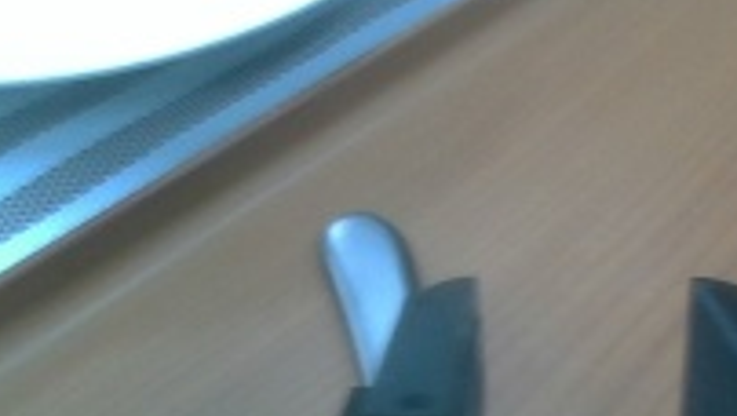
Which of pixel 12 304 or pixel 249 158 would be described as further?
pixel 249 158

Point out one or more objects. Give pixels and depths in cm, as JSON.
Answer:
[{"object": "slim silver metal utensil", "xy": [363, 279], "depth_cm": 17.0}]

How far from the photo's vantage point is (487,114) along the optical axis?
20.0 cm

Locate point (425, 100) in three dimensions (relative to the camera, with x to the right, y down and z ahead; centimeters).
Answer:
(1.5, -2.7, 20.4)

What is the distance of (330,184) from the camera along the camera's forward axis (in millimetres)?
189

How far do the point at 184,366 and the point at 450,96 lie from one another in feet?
0.303

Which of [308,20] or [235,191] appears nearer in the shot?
[235,191]

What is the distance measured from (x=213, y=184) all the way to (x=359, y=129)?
0.037m

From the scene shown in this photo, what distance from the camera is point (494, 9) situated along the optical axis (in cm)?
21.9

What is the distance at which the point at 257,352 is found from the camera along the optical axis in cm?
16.3

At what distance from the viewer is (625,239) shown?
0.175 meters

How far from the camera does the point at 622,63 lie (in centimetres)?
21.0

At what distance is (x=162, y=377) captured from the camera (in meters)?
0.161

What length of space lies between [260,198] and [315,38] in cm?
5.7

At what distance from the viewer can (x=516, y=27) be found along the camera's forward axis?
219mm

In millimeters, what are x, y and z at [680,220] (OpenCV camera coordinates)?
(73, 2, 178)

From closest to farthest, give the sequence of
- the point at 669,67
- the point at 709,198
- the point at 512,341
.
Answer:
the point at 512,341, the point at 709,198, the point at 669,67
